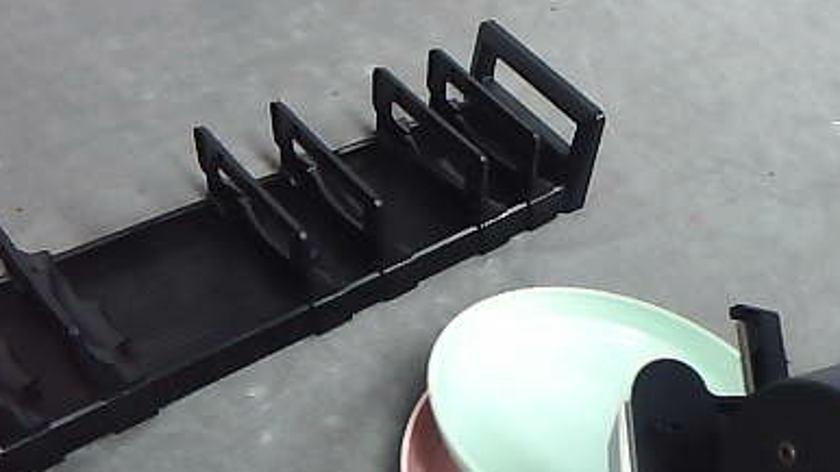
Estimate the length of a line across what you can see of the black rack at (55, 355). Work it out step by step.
Actual size ≈ 13.4 cm
Edge pixels: (194, 132), (295, 337)
Size in pixels = √((295 - 194)² + (337 - 132)²) = 229 px
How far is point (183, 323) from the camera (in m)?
0.555
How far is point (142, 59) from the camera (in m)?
0.702
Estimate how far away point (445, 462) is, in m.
0.514
